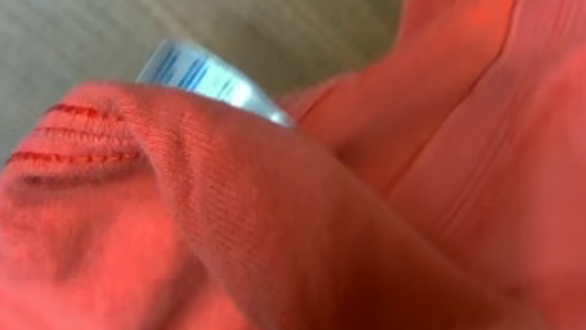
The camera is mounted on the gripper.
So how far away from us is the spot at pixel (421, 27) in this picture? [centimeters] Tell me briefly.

Close to 17.0 centimeters.

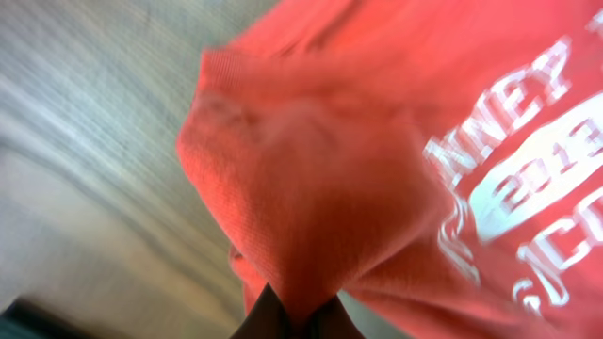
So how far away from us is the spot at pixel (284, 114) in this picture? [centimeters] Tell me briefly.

Close to 19.1 centimeters.

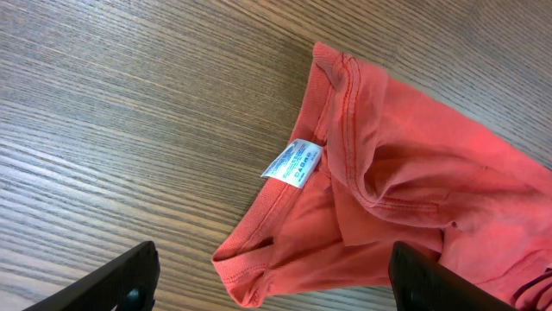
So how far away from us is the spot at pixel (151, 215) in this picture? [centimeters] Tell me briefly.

Close to 19.5 centimeters.

